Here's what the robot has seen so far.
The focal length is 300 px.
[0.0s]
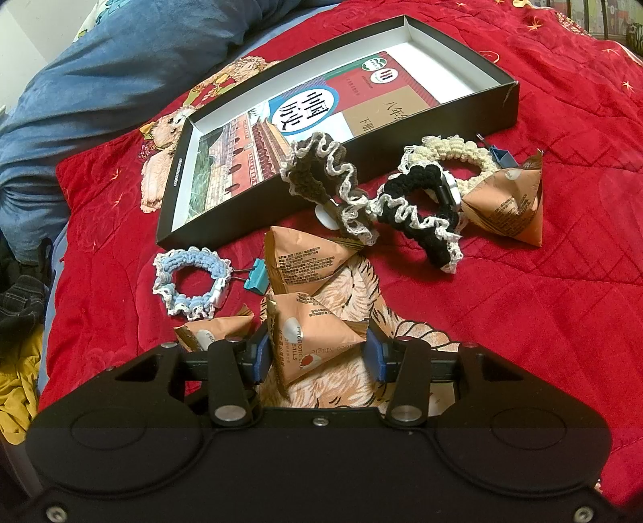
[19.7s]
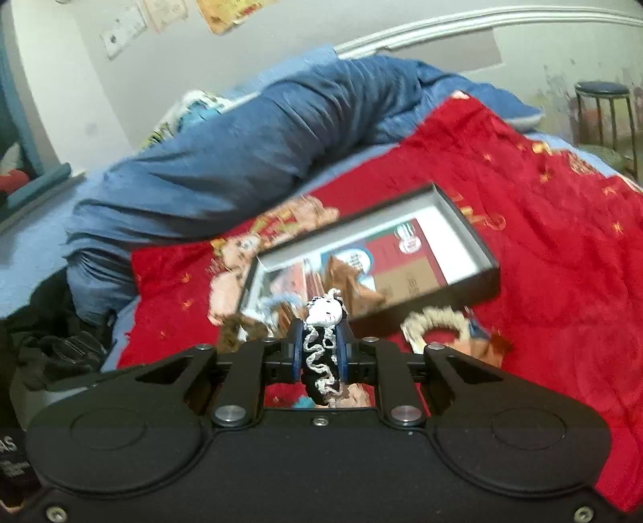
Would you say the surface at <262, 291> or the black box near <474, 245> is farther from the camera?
the surface at <262, 291>
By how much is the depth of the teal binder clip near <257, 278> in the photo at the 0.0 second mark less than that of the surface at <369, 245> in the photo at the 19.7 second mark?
0.22 m
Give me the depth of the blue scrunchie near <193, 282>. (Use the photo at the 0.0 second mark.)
0.24 m
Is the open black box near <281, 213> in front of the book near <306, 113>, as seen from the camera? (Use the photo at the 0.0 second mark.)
yes
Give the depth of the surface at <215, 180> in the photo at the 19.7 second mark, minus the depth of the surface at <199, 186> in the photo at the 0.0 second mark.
0.39 m
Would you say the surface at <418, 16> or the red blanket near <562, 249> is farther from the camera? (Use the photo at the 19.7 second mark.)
the surface at <418, 16>
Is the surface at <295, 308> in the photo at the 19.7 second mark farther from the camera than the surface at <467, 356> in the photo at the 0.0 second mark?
yes
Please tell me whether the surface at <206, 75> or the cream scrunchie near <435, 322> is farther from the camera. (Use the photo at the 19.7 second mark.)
the surface at <206, 75>
